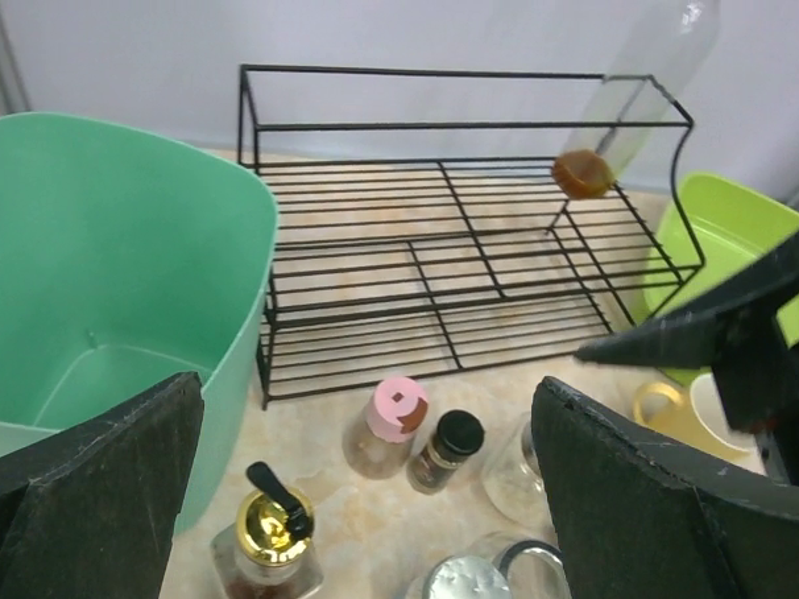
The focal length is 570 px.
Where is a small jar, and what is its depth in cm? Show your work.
Pixel: (381, 432)
Endpoints: (364, 411), (411, 444)
Span in pixels = √((411 - 364)² + (444 - 411)²) = 57 px
Real span ≈ 5.0 cm
Depth = focal length × real span / span in pixels = 570 × 5.0 / 57 = 50.0 cm
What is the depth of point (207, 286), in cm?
48.1
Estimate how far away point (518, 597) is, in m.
0.406
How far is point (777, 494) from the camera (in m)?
0.076
